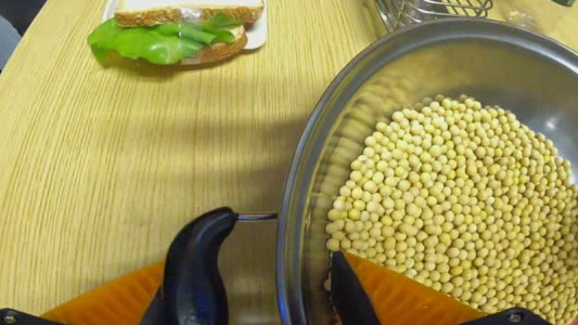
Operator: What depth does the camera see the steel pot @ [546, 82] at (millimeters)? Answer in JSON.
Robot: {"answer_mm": 199}
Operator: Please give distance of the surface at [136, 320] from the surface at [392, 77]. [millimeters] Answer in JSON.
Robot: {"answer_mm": 179}
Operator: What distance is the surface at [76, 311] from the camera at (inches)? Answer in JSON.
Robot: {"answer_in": 3.6}
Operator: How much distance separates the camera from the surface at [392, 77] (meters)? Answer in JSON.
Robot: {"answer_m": 0.184}
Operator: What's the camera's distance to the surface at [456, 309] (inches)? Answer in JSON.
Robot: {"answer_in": 3.9}
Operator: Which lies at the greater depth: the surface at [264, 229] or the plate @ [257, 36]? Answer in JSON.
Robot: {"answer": "plate @ [257, 36]"}
